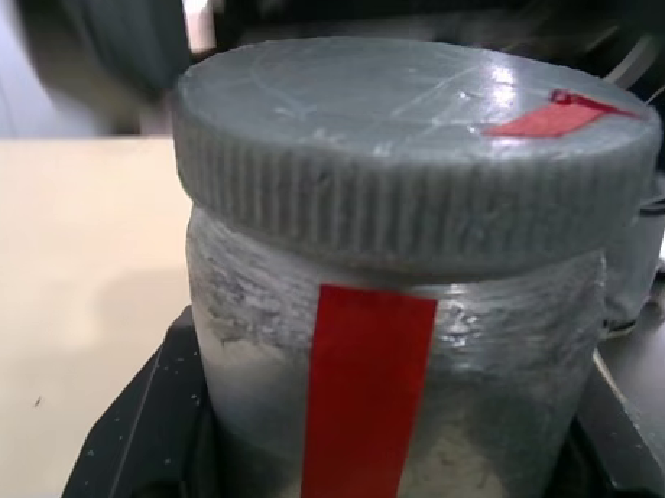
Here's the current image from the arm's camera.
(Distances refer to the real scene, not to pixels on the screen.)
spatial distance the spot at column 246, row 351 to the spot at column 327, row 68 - 3.5 cm
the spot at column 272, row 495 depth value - 6.1 cm
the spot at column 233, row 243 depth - 5.6 cm
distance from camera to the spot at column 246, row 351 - 5.7 cm
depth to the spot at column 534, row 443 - 5.9 cm
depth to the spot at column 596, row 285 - 5.9 cm
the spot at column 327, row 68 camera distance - 6.8 cm
